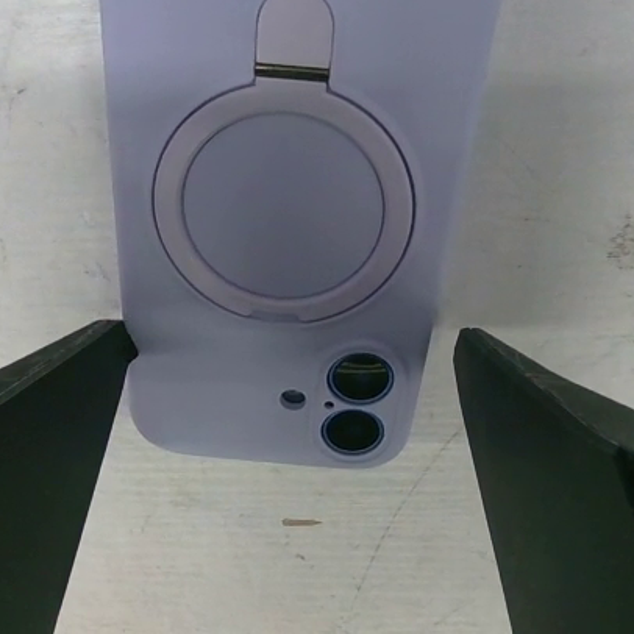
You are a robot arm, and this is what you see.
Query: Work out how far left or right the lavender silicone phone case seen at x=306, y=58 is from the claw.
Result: 0.4 centimeters to the right
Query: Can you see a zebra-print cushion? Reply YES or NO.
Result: NO
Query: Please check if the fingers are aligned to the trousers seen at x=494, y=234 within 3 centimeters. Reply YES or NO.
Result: not found
